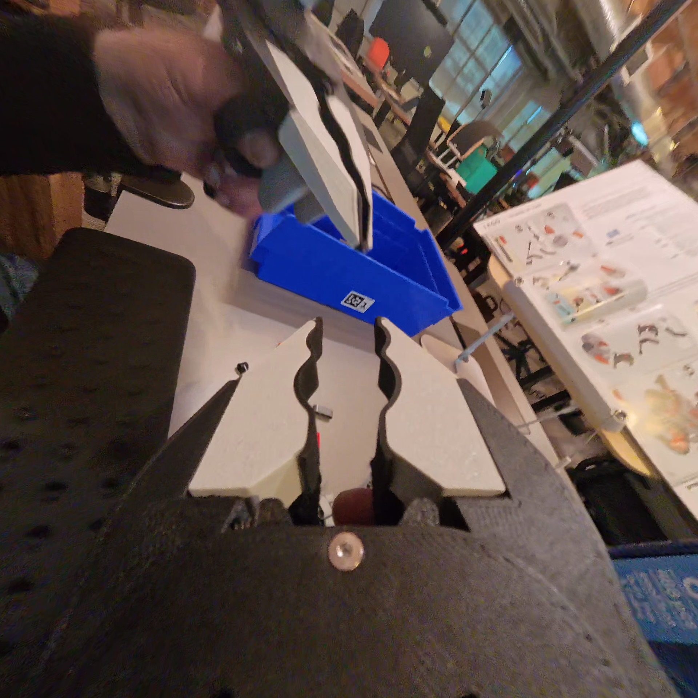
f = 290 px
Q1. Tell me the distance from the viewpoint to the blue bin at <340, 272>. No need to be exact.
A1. Estimated at 0.36 m.

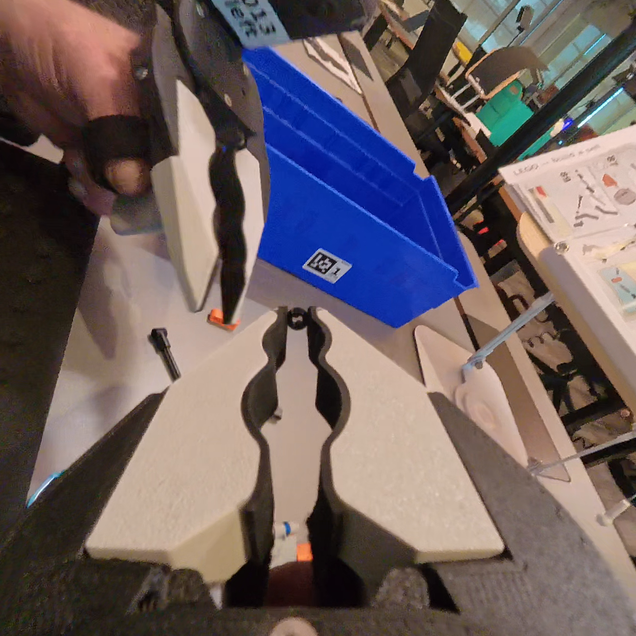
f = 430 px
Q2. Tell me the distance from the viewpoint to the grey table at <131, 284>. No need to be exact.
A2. Estimated at 0.30 m.

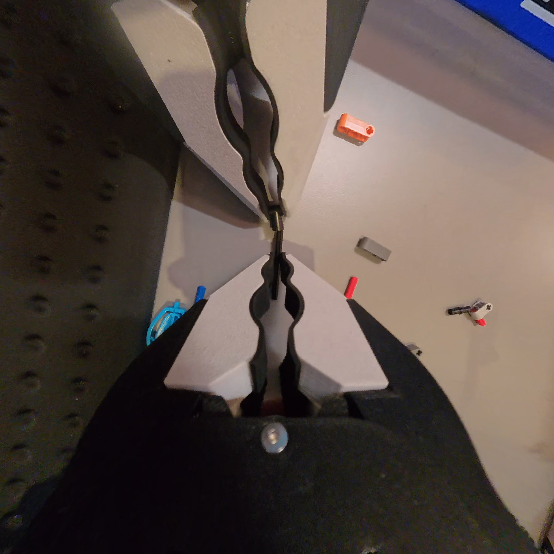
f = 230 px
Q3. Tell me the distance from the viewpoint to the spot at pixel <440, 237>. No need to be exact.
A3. Estimated at 0.17 m.

